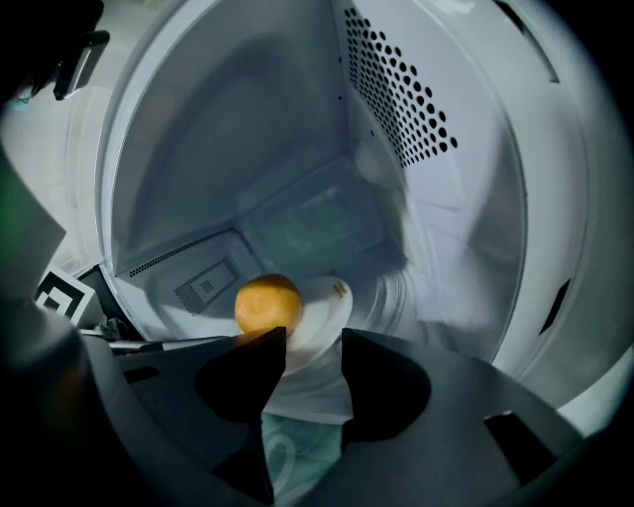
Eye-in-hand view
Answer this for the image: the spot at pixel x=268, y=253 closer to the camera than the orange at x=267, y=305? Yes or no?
No

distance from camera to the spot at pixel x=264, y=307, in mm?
Roughly 116 mm

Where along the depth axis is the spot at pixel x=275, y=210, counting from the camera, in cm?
Roughly 30.8 cm

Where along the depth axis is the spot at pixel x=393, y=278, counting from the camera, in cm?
Roughly 15.2 cm

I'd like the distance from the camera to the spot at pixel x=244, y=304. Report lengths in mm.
Roughly 119 mm

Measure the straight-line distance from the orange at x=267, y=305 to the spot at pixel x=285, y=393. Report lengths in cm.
Roughly 7.7 cm

